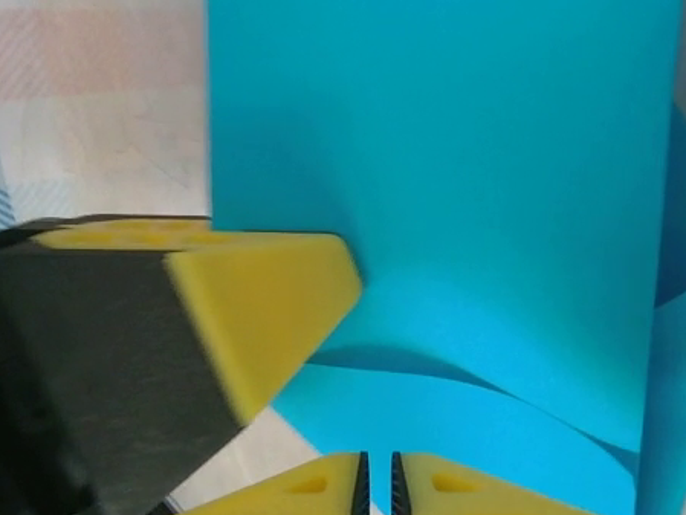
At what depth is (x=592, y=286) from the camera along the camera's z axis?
10.8 centimetres

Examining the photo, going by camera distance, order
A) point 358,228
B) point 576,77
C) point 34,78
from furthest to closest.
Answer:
point 34,78
point 358,228
point 576,77

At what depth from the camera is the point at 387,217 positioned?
12.5 cm

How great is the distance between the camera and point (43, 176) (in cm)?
47.5

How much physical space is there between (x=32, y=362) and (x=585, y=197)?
0.105 meters

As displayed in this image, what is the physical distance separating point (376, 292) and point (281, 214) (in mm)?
27

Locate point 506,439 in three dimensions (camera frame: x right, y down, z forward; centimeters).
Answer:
(3.5, 3.9, 12.6)

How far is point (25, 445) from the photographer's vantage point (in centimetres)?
12.2

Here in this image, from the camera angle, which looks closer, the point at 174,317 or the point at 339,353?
the point at 174,317

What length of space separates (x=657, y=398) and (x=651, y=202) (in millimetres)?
36

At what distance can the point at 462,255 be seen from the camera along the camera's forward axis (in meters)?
0.120

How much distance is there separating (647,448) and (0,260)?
123 millimetres

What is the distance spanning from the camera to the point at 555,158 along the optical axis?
0.106 meters

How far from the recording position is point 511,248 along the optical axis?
115 millimetres

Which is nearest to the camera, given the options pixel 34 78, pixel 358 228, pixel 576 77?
pixel 576 77

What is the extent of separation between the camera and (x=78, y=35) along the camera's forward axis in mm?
325

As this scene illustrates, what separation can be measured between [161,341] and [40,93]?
37.4 cm

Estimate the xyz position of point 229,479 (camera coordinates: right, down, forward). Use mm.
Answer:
(-58, 114, 311)

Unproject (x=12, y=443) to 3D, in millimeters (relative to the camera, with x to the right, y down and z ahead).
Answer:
(-66, 37, 122)

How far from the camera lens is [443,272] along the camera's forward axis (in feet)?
0.401

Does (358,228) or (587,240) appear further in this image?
(358,228)

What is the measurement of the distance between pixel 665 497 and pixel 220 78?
12.4 cm

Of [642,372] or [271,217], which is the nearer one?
[642,372]
